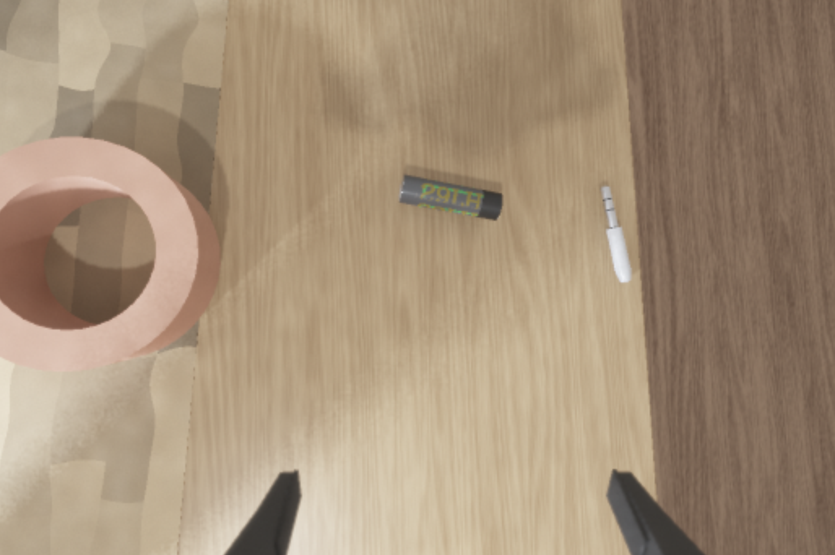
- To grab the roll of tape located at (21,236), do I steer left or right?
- Left.
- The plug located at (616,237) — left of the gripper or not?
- No.
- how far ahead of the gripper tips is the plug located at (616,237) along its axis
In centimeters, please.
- 22.7 cm.
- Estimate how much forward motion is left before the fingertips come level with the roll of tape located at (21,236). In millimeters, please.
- 163 mm.
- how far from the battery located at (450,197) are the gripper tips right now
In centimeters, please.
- 21.5 cm.
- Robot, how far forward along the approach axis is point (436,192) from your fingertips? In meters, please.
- 0.215 m.
